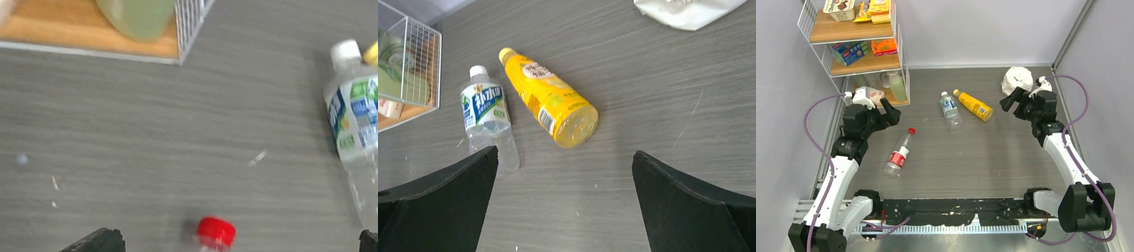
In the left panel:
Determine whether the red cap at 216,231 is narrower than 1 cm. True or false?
False.
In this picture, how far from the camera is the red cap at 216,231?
Roughly 330 mm.
